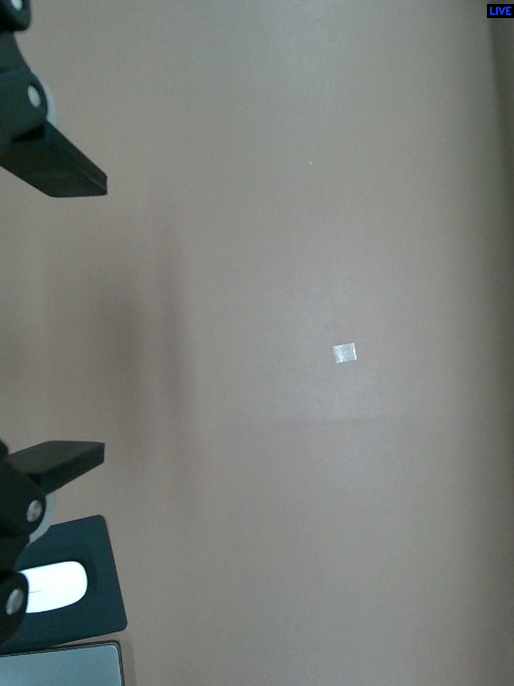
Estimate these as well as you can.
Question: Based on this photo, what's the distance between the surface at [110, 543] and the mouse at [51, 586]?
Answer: 3.6 in

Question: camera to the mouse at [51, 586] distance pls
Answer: 22.1 in

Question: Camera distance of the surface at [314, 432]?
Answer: 22.5 in

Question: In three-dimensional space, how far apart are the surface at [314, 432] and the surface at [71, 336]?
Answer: 14.8 in

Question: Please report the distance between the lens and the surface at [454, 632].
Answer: 21.2 in

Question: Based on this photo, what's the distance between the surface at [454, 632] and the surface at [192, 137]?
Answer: 30.4 in

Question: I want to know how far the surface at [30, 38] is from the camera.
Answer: 25.2 in

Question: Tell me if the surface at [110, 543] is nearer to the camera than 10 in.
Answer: No

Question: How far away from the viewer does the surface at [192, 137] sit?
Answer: 24.0 in

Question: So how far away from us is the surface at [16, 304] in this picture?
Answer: 24.1 in

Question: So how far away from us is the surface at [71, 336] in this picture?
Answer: 23.7 in

